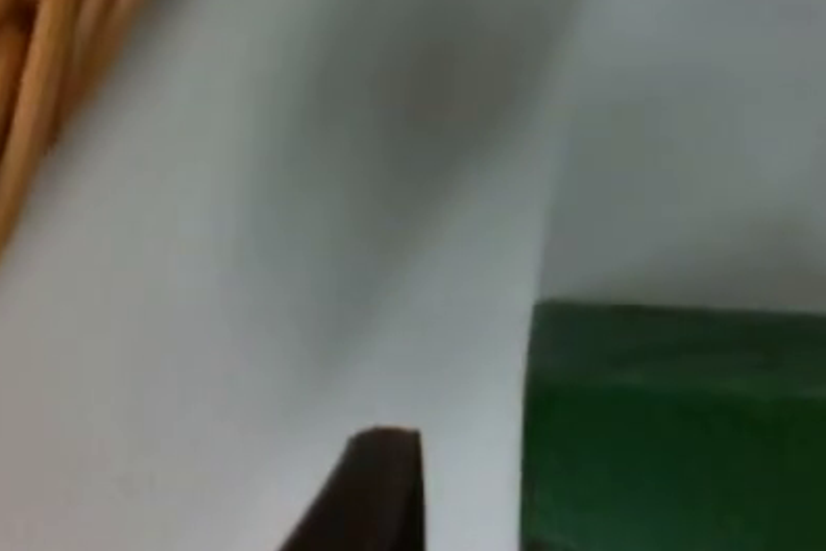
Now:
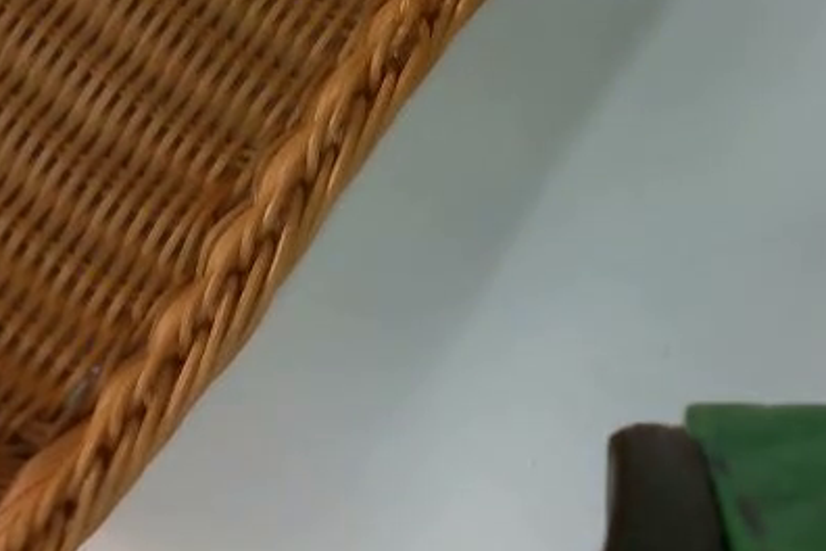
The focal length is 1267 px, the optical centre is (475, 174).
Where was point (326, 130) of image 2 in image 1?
out of view
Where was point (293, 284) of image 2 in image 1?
[167, 67]
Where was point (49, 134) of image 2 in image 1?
out of view
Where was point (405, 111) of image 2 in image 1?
out of view
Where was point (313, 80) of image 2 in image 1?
out of view
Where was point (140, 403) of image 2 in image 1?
out of view
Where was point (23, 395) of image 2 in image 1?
out of view
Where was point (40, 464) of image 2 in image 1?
out of view
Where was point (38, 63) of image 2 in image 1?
out of view
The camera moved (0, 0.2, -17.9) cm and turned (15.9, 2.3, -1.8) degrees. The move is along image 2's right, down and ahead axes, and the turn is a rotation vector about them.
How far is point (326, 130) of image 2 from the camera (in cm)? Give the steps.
Same point in image 1: out of view, so can't triangulate
Estimated depth: about 29.8 cm
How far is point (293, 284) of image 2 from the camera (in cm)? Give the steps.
Same point in image 1: (167, 67)
Lens distortion: small
With the camera's turn undone = (167, 67) rotated by (-15.9, -2.3, 1.8) degrees = (105, 412)
Shift in x = 105 - 293 = -188 px
Pixels from centre = 105 - 475 = -370 px
Depth = (focal length * move right - pixels from centre * move ahead) / shift = (1267 * 0 - (-370) * (-17.9)) / (-188) = (0 - 6623) / (-188) = -6623 / (-188) = 35.2 cm
